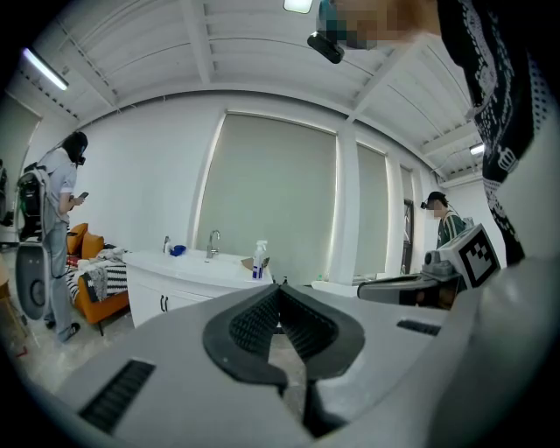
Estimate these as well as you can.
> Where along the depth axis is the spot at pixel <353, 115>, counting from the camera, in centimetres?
135.7
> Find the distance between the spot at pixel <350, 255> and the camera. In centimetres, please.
132.9
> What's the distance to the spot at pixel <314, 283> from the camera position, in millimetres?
1029
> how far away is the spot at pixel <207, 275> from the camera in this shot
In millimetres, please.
654
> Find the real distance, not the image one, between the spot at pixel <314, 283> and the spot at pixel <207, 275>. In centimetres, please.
82.8
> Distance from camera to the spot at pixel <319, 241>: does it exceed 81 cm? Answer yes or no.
Yes.
